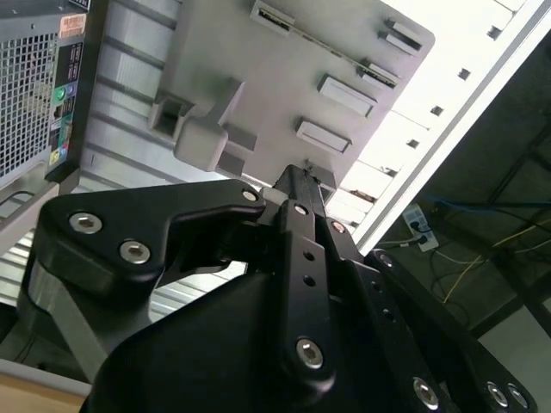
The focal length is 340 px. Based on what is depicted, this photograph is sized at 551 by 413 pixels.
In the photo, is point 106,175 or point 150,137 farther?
point 106,175

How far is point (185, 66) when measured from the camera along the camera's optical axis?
0.328 metres

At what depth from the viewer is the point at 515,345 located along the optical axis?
1521mm

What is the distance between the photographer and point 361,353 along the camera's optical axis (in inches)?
3.08

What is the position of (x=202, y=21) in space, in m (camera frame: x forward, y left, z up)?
(0.307, 0.065, 0.166)

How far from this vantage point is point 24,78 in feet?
0.824

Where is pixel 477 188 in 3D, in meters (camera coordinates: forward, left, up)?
(1.270, -0.763, 0.059)

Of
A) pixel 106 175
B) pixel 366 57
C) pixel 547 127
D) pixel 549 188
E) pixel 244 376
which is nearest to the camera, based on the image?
pixel 244 376

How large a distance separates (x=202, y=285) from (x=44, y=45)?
13.43 inches

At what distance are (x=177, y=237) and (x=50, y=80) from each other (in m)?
0.276

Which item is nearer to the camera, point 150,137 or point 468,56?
point 468,56

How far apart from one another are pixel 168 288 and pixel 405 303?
0.449m

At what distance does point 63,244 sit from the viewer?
2.60 inches

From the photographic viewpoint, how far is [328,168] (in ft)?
1.240

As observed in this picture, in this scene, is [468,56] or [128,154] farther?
[128,154]

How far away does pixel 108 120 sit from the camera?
14.41 inches

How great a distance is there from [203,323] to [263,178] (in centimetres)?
32.5

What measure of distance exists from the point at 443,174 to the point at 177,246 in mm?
1336

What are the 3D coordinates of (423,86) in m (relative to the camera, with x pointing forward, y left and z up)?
(0.335, -0.147, 0.117)

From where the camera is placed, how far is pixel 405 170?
38.4cm

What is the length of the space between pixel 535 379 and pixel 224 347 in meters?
1.866

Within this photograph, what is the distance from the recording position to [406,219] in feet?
4.476

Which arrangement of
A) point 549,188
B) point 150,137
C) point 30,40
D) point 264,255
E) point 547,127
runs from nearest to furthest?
point 264,255 < point 30,40 < point 150,137 < point 547,127 < point 549,188
